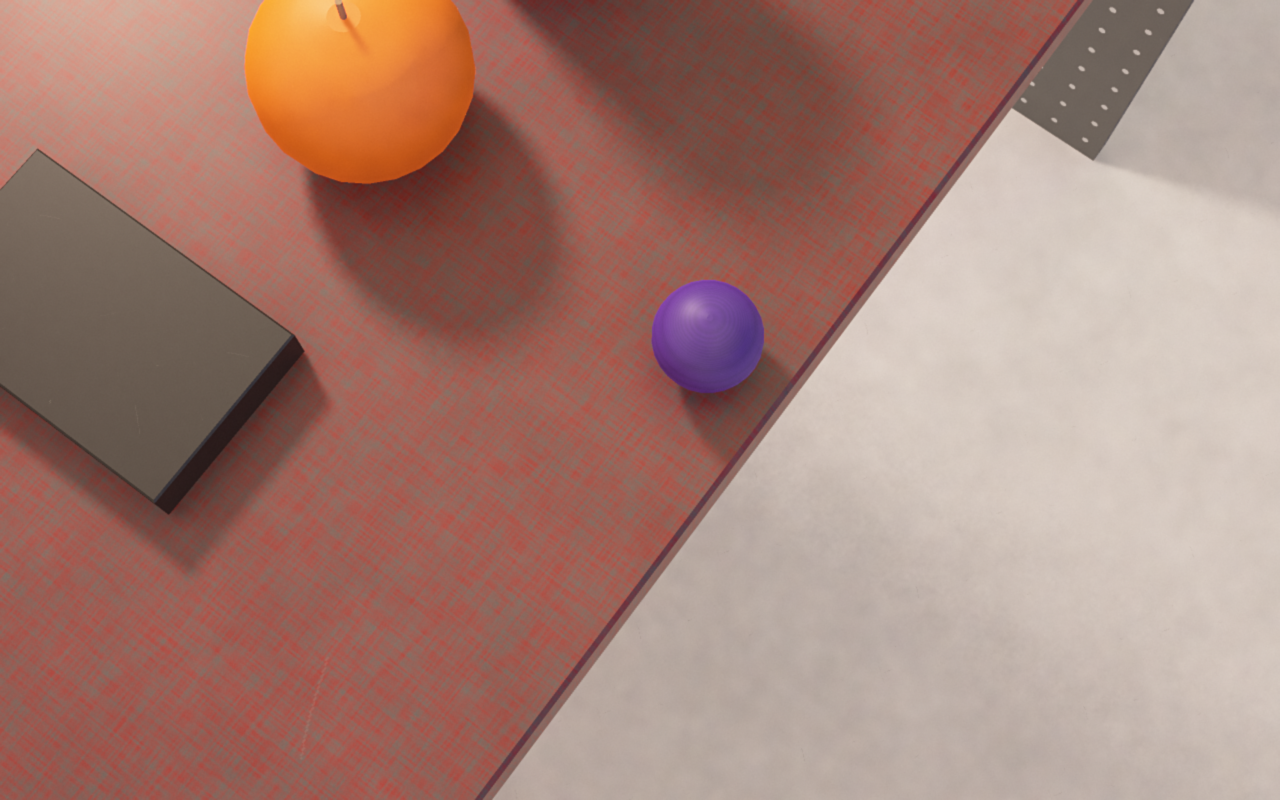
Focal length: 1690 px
the ball, width
Use mm. Tell me briefly.
Something like 38mm.
What's the camera's distance to the ball (mm)? Tell me briefly.
That's 576mm.
